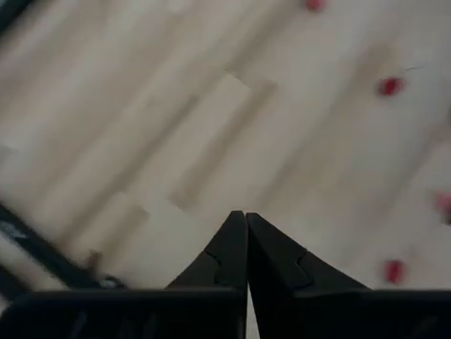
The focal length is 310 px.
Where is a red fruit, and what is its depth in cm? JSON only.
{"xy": [391, 84], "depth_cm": 39.7}
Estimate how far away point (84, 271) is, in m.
0.37
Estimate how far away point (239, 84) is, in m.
0.40
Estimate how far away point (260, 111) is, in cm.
39.4
